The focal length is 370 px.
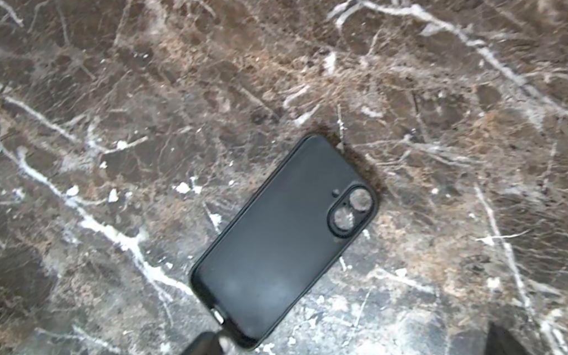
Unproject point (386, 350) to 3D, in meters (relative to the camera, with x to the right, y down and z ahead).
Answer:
(0.073, 0.112, 0.264)

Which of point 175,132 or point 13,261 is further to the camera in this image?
point 13,261

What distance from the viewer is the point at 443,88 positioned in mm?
237

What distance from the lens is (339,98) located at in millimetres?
265

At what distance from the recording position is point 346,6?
0.259m

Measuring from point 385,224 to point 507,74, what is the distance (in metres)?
0.127

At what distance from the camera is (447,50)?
0.235 m

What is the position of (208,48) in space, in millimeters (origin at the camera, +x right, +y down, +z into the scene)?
(-56, -96, 300)

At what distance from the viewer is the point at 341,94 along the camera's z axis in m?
0.264

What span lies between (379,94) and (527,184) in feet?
0.376

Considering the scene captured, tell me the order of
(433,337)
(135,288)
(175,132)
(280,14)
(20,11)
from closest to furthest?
(433,337), (280,14), (175,132), (135,288), (20,11)

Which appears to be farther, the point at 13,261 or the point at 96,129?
the point at 13,261

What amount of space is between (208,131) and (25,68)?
0.182m

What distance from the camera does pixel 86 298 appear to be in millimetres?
352

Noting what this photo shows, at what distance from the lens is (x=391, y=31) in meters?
0.248

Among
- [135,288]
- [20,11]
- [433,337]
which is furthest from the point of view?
[20,11]

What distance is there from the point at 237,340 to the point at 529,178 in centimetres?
23.4

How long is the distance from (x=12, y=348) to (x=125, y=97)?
22.5 centimetres

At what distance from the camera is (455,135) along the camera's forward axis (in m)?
0.237

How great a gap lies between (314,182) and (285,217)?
3.3 centimetres

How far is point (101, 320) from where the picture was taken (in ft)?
1.143

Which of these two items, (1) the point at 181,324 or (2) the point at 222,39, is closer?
(2) the point at 222,39

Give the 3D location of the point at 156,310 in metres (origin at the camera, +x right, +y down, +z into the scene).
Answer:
(-0.095, 0.095, 0.329)
